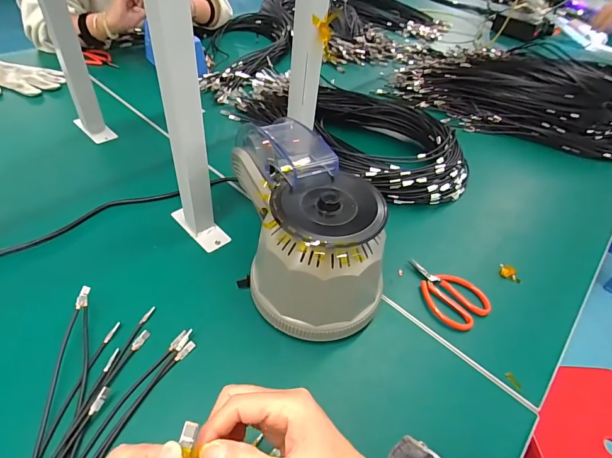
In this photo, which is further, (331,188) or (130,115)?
(130,115)

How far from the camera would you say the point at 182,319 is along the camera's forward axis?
418 mm

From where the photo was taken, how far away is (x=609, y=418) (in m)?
0.66

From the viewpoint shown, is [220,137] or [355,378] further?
[220,137]

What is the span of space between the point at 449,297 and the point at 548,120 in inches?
23.53

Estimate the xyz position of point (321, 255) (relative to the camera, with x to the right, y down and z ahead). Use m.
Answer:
(0.015, 0.026, 0.351)

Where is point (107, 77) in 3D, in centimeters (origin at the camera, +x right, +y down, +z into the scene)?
(-45.1, -34.4, 82.1)

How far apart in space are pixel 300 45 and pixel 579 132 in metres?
0.71

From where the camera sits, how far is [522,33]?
144.6 cm

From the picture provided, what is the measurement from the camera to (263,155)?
1.578ft

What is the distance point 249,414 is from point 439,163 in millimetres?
499

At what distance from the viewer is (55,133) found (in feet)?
2.18

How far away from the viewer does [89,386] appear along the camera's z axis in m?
0.36

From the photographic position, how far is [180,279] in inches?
18.09

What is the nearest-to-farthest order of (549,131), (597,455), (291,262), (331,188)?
(291,262), (331,188), (597,455), (549,131)

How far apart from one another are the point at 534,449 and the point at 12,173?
0.99 metres

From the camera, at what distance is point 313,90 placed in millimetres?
514

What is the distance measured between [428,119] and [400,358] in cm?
48.0

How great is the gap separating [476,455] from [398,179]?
0.38 meters

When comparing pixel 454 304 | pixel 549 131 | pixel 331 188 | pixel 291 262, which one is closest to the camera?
pixel 291 262

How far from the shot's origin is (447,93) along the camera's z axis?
2.962 ft

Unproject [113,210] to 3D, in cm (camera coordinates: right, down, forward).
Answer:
(-28.3, -2.7, 53.2)

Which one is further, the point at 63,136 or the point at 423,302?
the point at 63,136
